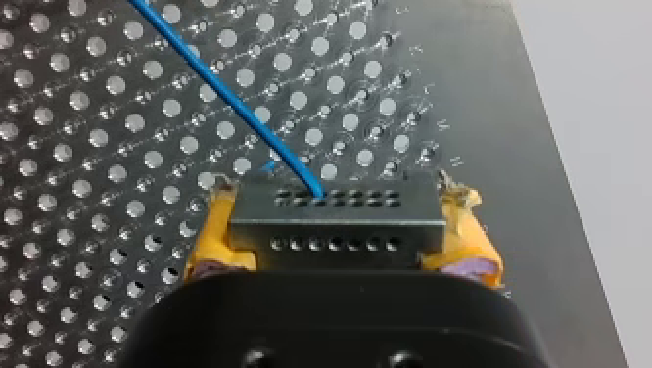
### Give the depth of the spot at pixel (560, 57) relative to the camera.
33.9 cm

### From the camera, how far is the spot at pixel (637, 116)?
35.0 cm

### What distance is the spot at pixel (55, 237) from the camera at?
34.2 cm

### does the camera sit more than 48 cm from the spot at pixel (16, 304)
no

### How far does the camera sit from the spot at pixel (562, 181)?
33.9 cm

